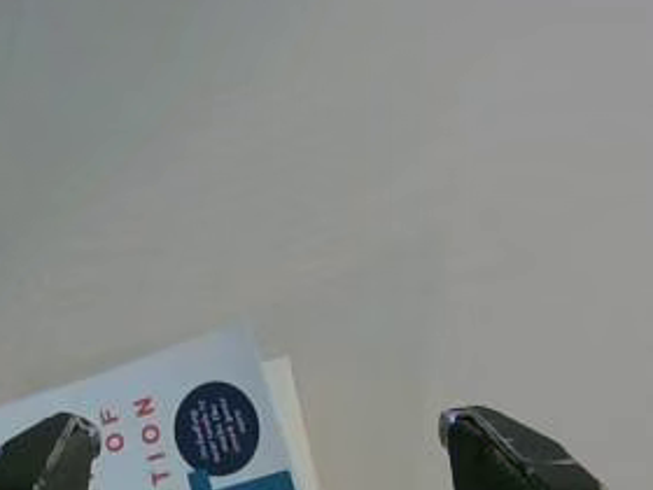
Input: Find the depth of the point at <253, 222>. Measure in cm.
Output: approximately 46 cm
Input: At what distance from the camera does the point at <628, 246> appear? Measure in cm.
Output: approximately 43 cm
Input: The point at <381, 38> and the point at <22, 439>: which one is nearer to the camera?
Output: the point at <22, 439>
Input: is the camera less than 100 cm away from the point at <602, 145>
(Y/N)
Output: Y
